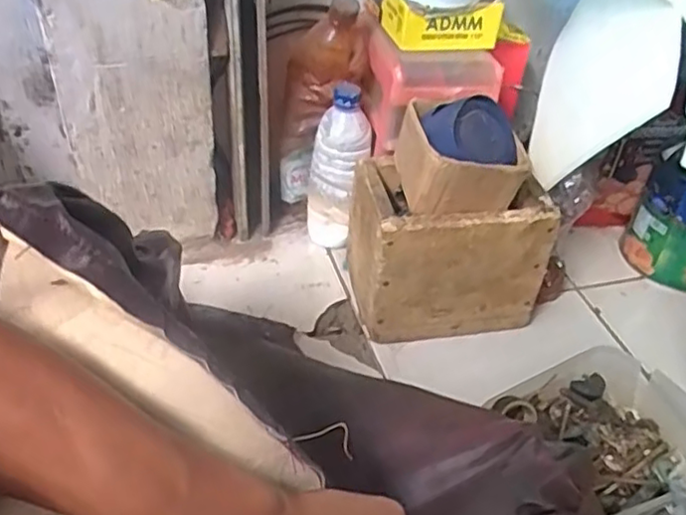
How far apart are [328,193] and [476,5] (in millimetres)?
285

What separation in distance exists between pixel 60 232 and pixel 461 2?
0.56 m

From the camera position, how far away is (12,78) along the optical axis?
2.448 feet

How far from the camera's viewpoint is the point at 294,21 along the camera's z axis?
2.787 feet

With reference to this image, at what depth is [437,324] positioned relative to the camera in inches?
30.00

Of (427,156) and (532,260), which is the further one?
(532,260)

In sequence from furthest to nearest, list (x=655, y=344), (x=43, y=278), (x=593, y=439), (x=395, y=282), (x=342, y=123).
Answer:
(x=655, y=344)
(x=342, y=123)
(x=395, y=282)
(x=593, y=439)
(x=43, y=278)

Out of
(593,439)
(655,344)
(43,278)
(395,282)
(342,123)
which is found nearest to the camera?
(43,278)

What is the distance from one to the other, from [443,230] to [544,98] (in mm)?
249

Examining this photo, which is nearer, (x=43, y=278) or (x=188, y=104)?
(x=43, y=278)

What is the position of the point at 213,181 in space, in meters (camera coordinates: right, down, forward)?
(-0.158, -0.093, 0.803)

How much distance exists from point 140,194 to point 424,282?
34.7 cm

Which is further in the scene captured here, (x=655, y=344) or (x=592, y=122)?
(x=655, y=344)

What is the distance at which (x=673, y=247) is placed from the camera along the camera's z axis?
0.85 m

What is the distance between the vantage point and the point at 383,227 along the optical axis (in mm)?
670

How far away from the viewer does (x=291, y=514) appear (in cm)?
33.2

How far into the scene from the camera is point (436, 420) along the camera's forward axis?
52.8cm

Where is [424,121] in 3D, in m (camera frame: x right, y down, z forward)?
(0.085, -0.143, 0.694)

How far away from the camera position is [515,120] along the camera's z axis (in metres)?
0.90

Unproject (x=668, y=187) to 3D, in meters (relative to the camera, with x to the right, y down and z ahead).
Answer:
(0.410, -0.088, 0.830)

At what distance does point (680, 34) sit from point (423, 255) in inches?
12.39

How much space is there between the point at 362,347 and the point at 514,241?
0.697ft

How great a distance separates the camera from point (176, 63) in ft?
2.28
